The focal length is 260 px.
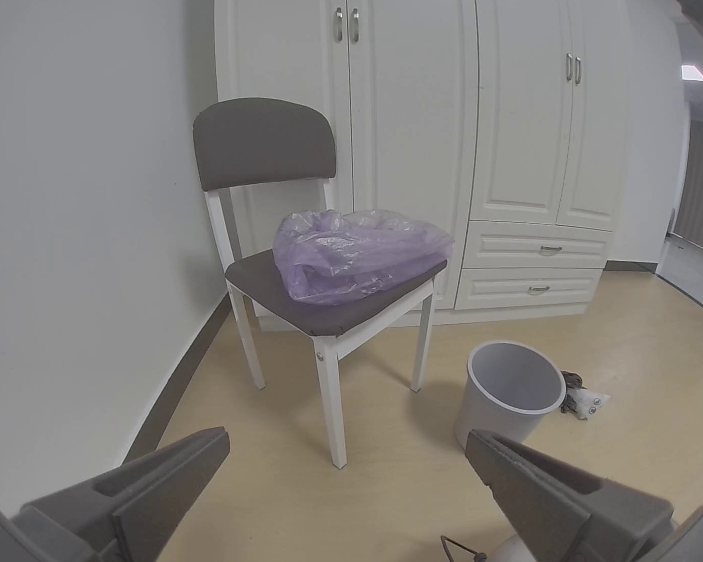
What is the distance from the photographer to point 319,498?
470 millimetres

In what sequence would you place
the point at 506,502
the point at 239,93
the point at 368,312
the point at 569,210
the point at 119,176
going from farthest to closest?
the point at 569,210 → the point at 239,93 → the point at 119,176 → the point at 368,312 → the point at 506,502

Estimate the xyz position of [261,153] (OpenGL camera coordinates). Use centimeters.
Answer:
(-20.7, 29.9, -56.5)

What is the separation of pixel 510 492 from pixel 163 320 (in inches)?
35.77

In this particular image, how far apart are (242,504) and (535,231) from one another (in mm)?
1267

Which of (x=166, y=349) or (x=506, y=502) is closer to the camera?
(x=506, y=502)

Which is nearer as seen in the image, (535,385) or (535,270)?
(535,385)

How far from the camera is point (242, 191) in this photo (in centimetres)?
79.1

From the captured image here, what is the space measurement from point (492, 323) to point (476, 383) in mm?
698

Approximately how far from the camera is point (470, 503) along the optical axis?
1.424 ft

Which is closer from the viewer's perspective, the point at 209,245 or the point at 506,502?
the point at 506,502

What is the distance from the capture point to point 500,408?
0.429m

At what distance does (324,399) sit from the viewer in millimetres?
433

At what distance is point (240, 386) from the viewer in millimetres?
781

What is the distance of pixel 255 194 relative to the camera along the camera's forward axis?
80.0 cm

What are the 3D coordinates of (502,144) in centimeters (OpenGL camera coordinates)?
(49.8, 46.1, -75.7)

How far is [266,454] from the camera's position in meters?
0.567

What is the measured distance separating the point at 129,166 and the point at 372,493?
1037mm

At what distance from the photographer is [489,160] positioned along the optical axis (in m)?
0.781

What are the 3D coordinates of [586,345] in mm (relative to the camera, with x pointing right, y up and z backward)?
(1017, -258, -876)

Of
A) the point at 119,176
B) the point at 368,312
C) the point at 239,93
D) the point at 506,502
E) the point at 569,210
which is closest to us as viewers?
the point at 506,502

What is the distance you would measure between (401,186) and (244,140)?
0.489m

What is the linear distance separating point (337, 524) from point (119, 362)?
0.637 metres
